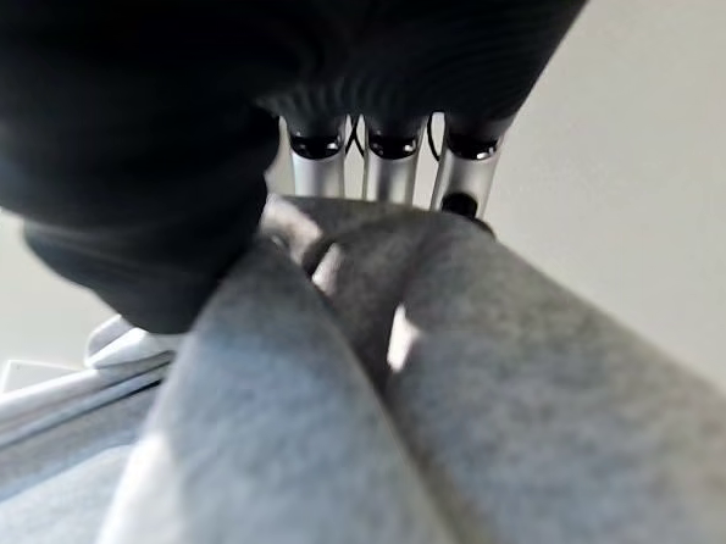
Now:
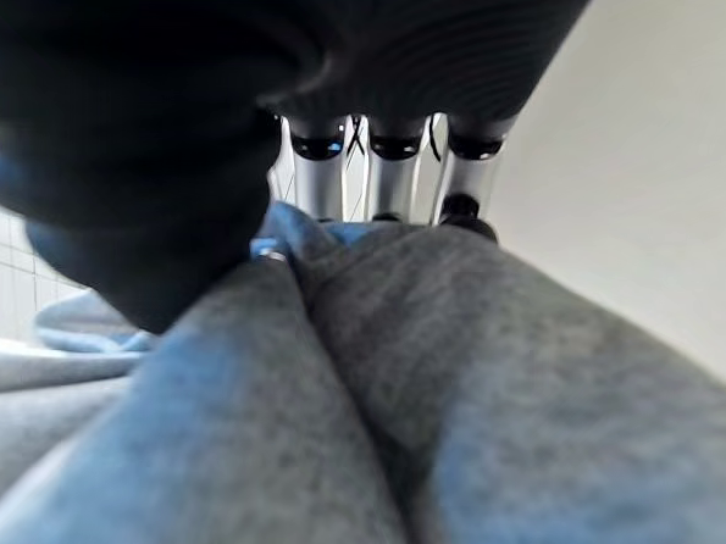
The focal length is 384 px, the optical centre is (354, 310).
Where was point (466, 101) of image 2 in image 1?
on the gripper
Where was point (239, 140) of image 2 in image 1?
on the gripper
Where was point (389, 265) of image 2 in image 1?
moved
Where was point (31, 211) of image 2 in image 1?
on the gripper
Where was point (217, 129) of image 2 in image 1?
on the gripper
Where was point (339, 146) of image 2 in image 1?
on the gripper
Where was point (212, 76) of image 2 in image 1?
on the gripper
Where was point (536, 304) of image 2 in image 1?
moved
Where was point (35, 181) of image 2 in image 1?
on the gripper
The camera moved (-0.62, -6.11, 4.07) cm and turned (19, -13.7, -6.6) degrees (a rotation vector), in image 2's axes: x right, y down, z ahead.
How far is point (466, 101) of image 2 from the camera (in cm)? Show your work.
Match in image 1: it moves with the camera, so can't triangulate
Depth ~ 8.0 cm
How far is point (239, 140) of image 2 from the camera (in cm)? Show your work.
Match in image 1: it moves with the camera, so can't triangulate
Depth ~ 5.9 cm
